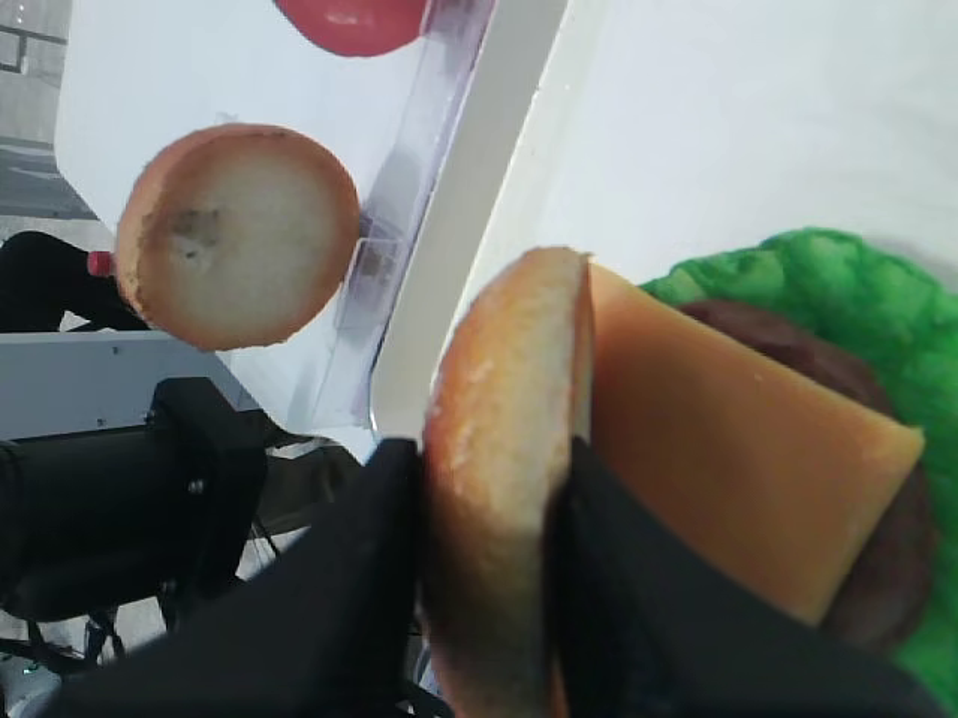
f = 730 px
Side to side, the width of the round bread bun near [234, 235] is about four inches.
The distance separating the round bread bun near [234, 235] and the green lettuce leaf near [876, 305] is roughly eight inches.
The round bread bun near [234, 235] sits eleven inches from the camera.
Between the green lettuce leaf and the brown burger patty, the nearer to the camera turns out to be the brown burger patty.
